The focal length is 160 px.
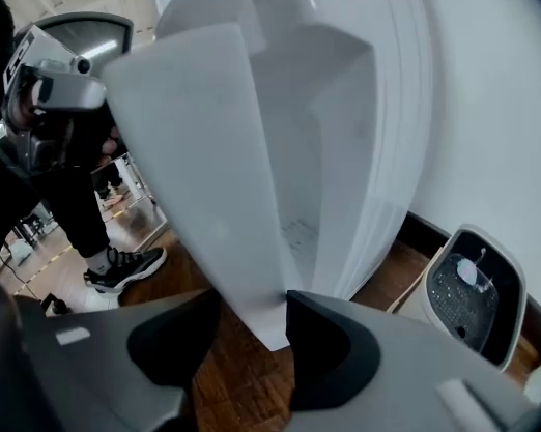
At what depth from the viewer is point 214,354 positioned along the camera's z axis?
0.244m

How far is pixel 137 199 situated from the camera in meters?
1.040

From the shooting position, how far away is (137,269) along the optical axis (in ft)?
1.249

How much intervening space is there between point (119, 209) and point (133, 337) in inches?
61.64

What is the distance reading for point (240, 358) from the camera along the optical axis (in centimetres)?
23.7

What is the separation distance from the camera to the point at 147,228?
26.30 inches

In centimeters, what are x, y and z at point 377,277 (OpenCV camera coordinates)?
(25.6, 14.4, 32.1)

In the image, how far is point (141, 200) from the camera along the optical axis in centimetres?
102.2

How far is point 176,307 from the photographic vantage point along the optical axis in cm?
5.8

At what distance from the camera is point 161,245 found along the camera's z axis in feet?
1.785

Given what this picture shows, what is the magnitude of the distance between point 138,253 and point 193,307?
539 mm

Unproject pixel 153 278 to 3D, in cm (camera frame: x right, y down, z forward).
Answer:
(-37.9, 20.7, 41.3)

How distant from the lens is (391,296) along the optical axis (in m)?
0.277

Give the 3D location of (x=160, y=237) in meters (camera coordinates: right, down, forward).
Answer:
(-0.480, 0.097, 0.585)
